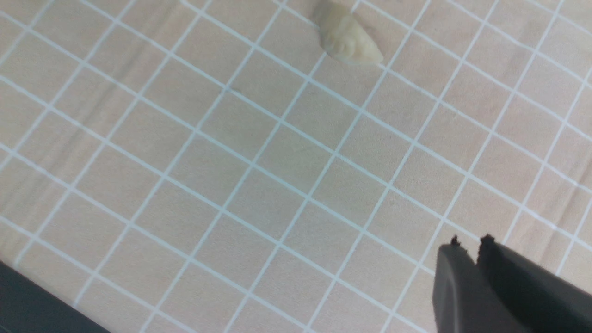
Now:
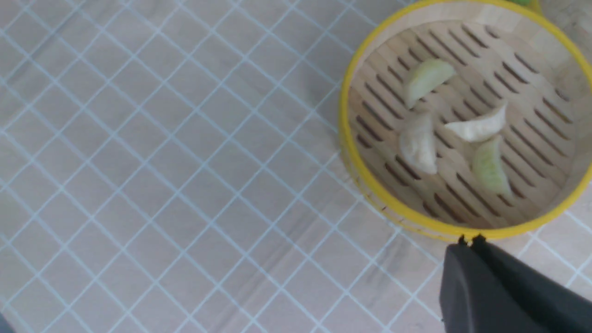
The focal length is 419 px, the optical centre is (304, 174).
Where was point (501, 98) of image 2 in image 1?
out of view
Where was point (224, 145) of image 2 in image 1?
out of view
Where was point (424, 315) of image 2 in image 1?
[374, 15]
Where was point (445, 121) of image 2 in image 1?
out of view
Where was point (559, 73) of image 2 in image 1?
out of view
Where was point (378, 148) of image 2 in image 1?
out of view
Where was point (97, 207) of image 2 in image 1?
out of view
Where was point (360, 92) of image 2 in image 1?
out of view
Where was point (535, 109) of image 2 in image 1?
out of view
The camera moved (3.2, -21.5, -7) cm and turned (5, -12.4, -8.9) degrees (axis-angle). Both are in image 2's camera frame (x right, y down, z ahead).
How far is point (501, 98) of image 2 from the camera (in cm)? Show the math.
Same point in image 1: out of view, so can't triangulate
Depth by eye ≈ 40.0 cm
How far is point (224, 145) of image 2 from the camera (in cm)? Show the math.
Same point in image 1: out of view, so can't triangulate
Depth by eye ≈ 44.5 cm
